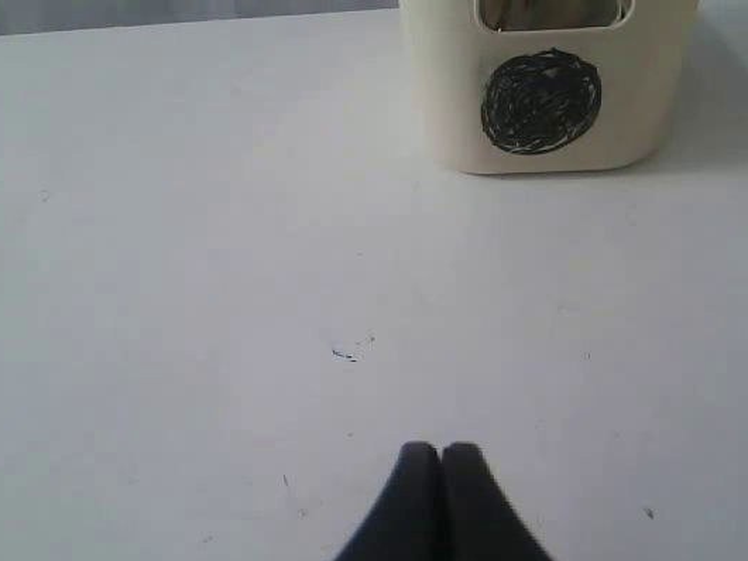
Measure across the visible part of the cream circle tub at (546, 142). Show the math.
Actual size ≈ 13.9 cm
Opposite edges: (412, 86), (675, 86)
Size in the image = 675 − 412 = 263 px
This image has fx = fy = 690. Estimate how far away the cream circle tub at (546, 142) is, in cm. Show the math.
Distance = focal length × actual size ÷ size in the image = 690 × 13.9 ÷ 263 = 36.5 cm
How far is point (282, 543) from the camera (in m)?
0.236
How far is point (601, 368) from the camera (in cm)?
29.1
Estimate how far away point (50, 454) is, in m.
0.271
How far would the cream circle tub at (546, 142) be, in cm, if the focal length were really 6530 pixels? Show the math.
Distance = focal length × actual size ÷ size in the image = 6530 × 13.9 ÷ 263 = 345.1 cm
